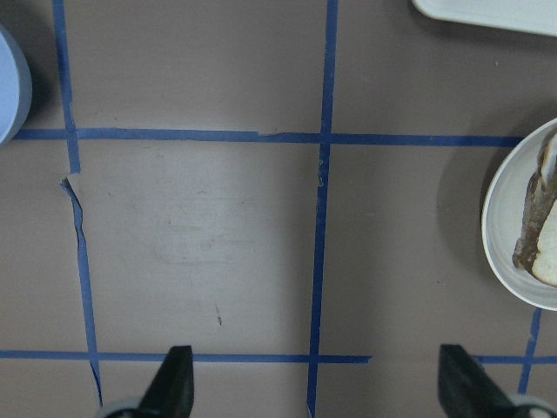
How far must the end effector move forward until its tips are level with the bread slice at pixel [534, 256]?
approx. 24.2 cm
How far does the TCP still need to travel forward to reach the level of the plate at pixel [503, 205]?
approx. 24.4 cm
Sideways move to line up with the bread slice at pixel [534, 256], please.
right 23.8 cm
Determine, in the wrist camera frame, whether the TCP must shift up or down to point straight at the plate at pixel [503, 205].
up
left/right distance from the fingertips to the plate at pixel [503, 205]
right 20.5 cm
